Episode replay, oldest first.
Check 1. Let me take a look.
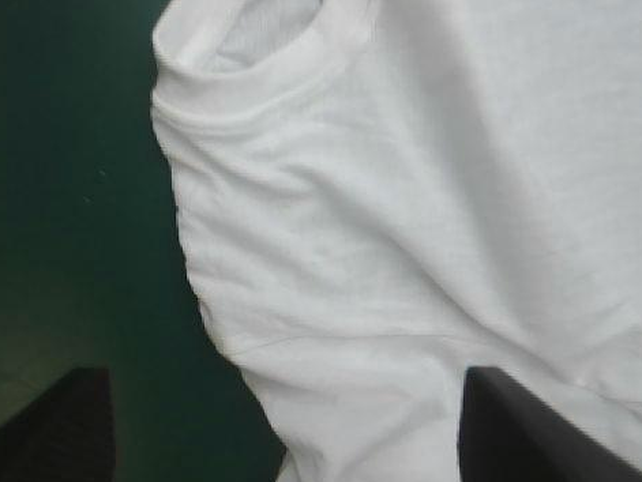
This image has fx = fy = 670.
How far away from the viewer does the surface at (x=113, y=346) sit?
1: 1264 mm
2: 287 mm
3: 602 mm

2: 287 mm

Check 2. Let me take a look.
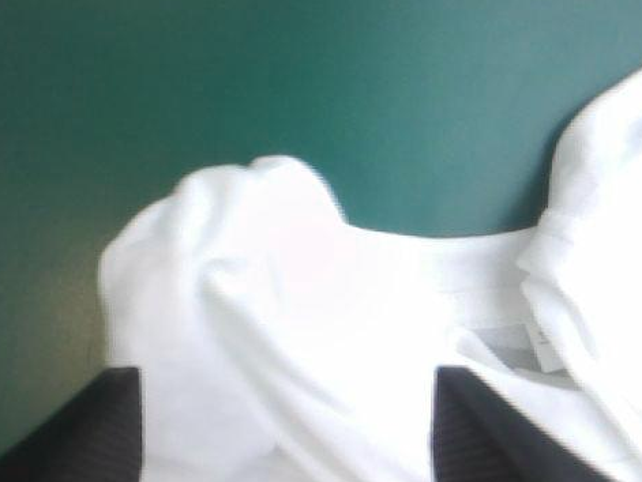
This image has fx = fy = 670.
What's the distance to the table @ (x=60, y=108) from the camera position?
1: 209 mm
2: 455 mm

1: 209 mm

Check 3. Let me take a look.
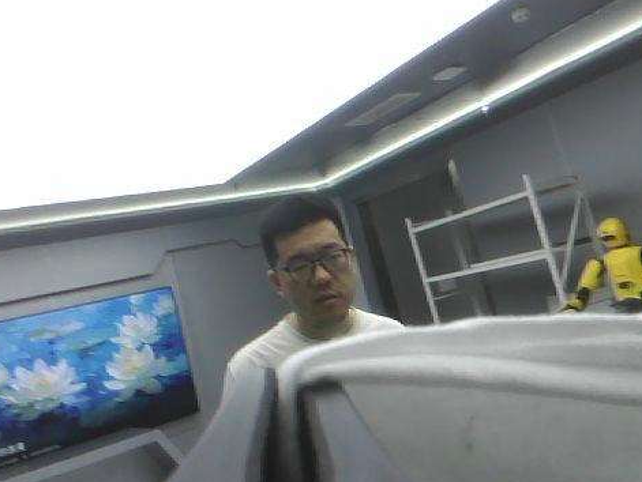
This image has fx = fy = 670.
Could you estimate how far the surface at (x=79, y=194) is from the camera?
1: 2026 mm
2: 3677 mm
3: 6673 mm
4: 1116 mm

2: 3677 mm

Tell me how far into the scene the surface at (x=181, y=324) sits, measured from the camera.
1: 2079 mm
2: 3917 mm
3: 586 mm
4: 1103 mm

2: 3917 mm

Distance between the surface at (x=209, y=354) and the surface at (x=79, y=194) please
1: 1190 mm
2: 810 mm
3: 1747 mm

1: 1190 mm

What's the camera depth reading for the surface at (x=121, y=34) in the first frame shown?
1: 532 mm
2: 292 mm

2: 292 mm

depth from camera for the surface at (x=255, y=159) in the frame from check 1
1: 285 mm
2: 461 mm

1: 285 mm

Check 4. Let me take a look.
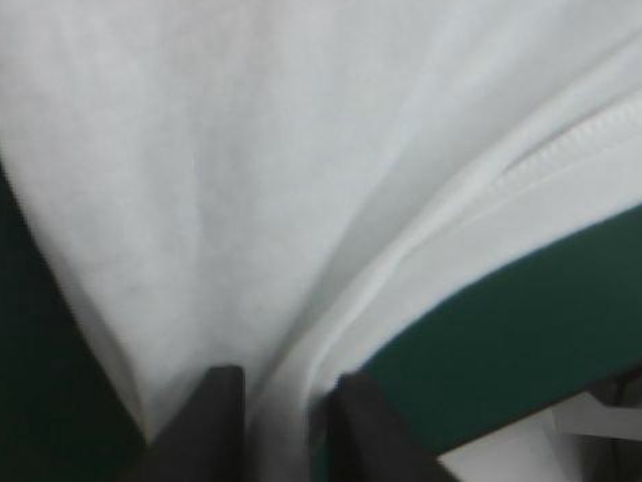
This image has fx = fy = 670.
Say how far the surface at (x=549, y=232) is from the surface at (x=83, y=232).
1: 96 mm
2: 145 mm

1: 96 mm

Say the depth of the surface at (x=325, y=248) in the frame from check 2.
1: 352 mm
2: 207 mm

2: 207 mm

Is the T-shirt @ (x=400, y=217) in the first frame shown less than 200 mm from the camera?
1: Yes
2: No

2: No

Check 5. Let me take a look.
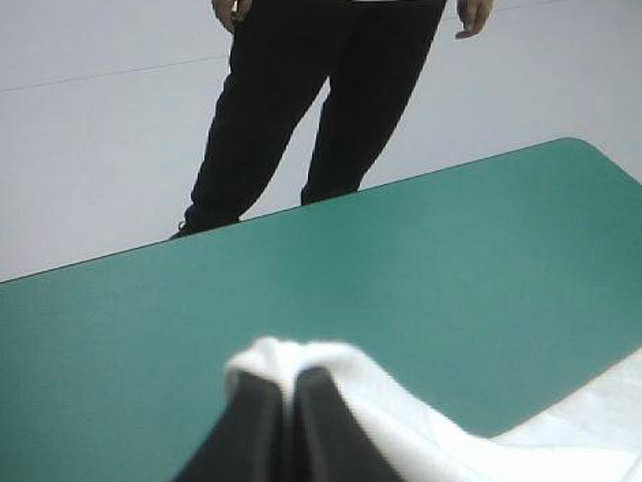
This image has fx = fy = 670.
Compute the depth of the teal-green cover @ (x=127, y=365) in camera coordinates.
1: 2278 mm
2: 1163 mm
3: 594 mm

3: 594 mm

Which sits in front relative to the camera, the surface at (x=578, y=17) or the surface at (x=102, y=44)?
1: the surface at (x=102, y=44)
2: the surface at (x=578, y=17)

1: the surface at (x=102, y=44)

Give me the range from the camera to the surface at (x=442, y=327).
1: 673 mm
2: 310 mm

1: 673 mm

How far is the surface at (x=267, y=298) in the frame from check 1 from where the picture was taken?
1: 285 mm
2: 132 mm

1: 285 mm

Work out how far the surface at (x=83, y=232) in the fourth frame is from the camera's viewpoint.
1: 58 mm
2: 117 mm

2: 117 mm

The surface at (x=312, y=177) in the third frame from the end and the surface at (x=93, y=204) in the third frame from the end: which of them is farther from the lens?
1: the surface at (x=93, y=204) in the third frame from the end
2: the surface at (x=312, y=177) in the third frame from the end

2: the surface at (x=312, y=177) in the third frame from the end

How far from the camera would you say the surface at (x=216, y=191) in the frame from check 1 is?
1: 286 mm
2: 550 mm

1: 286 mm

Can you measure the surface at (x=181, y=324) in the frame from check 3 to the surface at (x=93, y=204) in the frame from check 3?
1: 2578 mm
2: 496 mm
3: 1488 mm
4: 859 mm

4: 859 mm

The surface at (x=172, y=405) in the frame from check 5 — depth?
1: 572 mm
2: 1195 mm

1: 572 mm

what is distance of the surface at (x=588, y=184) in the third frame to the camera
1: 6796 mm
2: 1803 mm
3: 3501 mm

3: 3501 mm

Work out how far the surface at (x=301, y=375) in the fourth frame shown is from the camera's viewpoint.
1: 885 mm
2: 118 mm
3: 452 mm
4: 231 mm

2: 118 mm

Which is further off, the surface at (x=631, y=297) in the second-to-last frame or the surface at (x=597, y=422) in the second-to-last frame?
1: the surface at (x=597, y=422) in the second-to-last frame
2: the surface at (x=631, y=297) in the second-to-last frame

1: the surface at (x=597, y=422) in the second-to-last frame

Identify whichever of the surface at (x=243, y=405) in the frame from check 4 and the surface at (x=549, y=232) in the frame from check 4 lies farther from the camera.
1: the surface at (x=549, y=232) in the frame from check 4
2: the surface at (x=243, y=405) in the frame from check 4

1: the surface at (x=549, y=232) in the frame from check 4

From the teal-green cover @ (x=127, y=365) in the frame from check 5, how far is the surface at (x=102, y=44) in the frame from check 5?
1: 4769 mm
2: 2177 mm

2: 2177 mm

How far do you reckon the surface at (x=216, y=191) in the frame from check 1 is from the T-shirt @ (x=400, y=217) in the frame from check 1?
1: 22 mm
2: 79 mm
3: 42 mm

2: 79 mm

